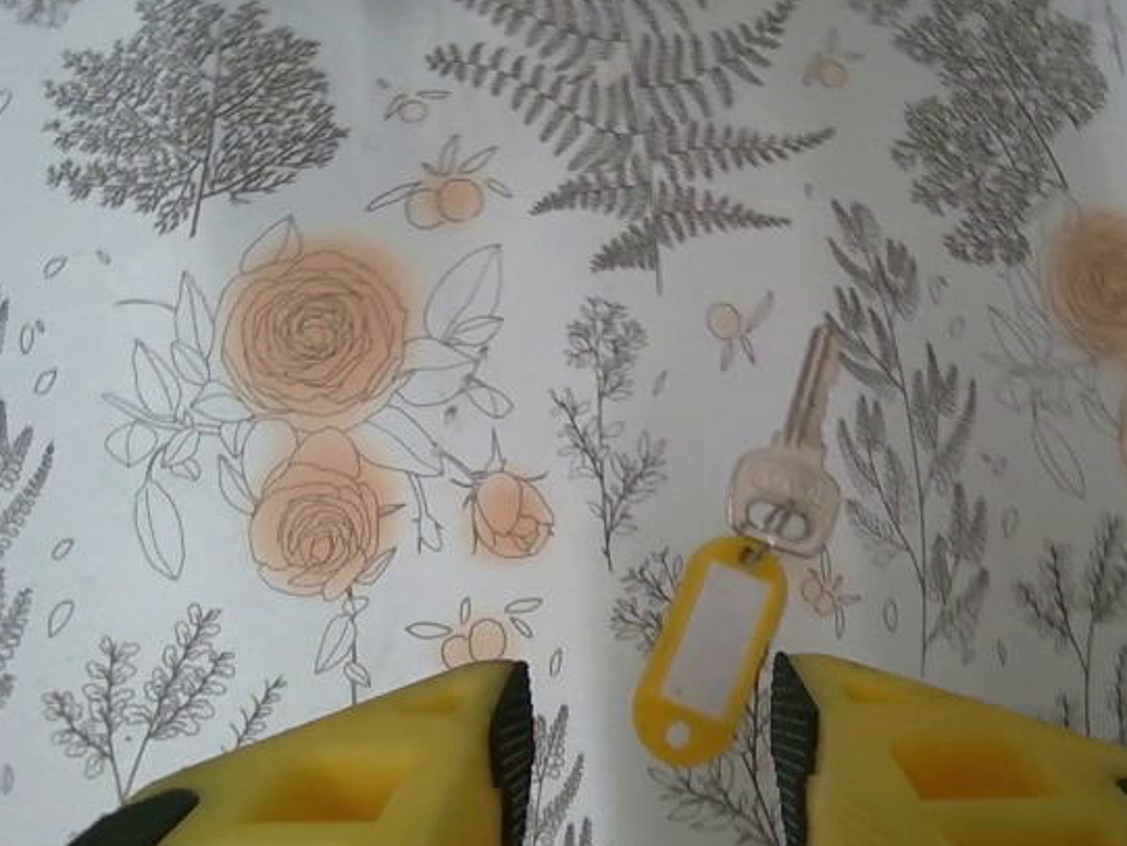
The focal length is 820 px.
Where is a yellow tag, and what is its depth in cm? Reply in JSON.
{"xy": [723, 617], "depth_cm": 17.5}
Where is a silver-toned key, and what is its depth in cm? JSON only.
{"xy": [784, 490], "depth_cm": 18.1}
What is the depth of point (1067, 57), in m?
0.220
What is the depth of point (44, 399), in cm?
16.5
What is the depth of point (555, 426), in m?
0.179
